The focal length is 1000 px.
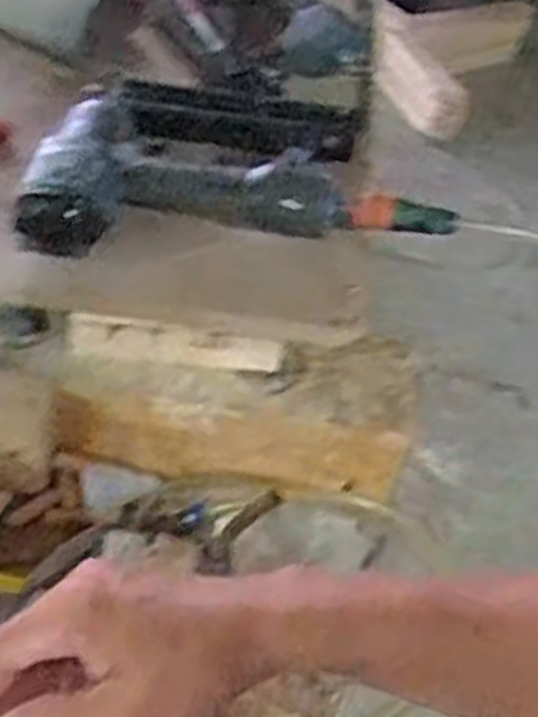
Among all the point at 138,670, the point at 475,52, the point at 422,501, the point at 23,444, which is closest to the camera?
the point at 138,670

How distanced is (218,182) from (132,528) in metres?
0.269

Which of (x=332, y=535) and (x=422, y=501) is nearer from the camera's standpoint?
(x=332, y=535)

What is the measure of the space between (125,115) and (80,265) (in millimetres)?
153

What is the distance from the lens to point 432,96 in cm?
246.7

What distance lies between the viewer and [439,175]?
2.608 metres

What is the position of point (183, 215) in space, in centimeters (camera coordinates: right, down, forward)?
(-6.4, -10.8, 75.0)

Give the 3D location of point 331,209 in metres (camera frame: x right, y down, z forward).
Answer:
(0.044, -0.107, 0.719)

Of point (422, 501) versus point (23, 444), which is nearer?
point (23, 444)

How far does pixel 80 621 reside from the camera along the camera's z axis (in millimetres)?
455

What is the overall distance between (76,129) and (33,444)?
23.7cm

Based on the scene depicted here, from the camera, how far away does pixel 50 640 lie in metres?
0.455

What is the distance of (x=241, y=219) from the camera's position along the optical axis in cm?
74.5

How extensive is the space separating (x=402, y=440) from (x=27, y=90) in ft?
1.400

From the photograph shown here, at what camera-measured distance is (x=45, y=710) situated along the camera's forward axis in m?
0.451

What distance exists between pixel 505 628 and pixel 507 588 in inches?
0.69

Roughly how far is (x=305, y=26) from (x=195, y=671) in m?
0.619

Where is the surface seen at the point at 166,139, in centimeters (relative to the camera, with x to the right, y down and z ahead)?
(-8.2, -17.6, 79.4)

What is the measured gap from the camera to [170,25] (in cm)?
93.3

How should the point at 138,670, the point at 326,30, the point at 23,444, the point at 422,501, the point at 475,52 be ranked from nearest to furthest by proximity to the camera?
the point at 138,670, the point at 23,444, the point at 326,30, the point at 422,501, the point at 475,52

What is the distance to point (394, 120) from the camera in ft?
8.263

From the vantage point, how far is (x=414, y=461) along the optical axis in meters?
1.833

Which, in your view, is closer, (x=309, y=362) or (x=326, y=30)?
(x=309, y=362)
